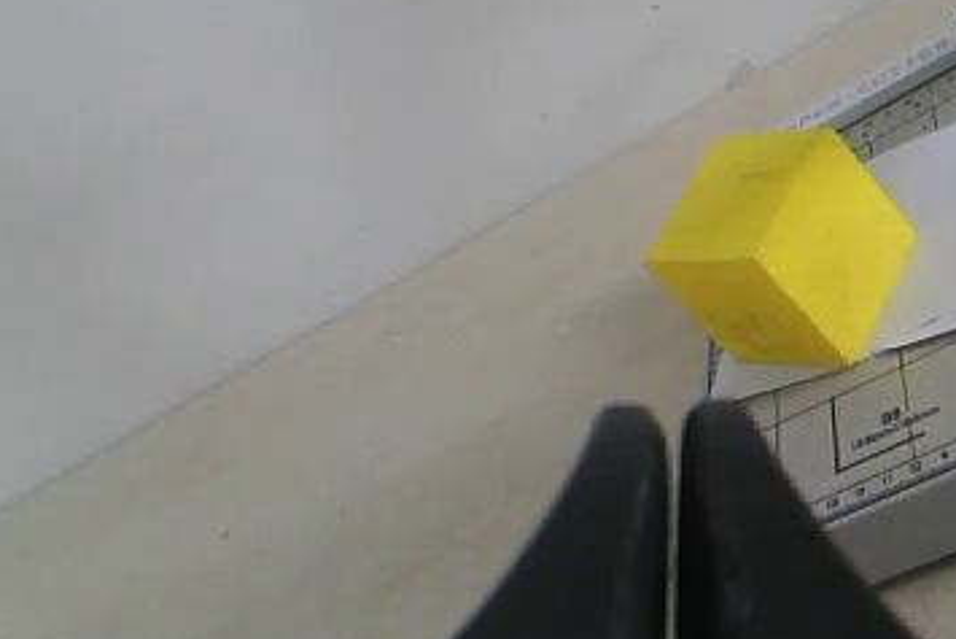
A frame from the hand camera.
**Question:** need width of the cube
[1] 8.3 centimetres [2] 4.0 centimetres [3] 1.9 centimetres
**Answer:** 1

